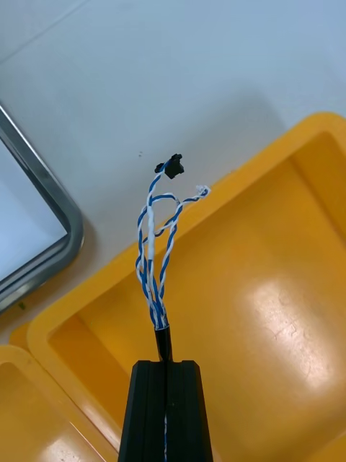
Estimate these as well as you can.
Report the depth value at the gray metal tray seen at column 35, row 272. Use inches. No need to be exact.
Approximately 10 in.
